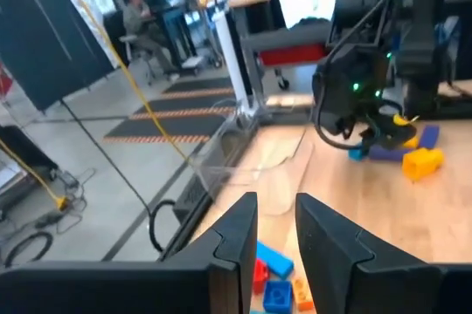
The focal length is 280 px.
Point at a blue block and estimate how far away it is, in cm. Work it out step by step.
Pixel: (278, 290)
Edge pixels: (264, 297), (291, 297)
Size in pixels = 291 − 264 = 27 px
Real size ≈ 3.3 cm
Depth = focal length × real size / size in pixels = 280 × 3.3 / 27 = 34.2 cm
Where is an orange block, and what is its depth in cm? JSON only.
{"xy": [301, 290], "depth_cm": 34.2}
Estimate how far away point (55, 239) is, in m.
1.910
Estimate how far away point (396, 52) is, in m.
0.519
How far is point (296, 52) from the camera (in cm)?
230.3
